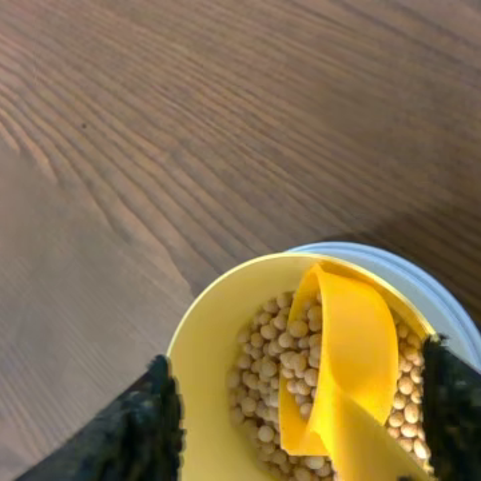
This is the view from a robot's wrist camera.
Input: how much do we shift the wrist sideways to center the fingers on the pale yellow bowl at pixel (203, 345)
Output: left: 3.5 centimetres
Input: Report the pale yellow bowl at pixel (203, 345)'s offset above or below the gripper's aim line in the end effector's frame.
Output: down: 4.7 centimetres
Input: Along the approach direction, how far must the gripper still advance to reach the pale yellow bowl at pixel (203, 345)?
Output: 7.7 centimetres
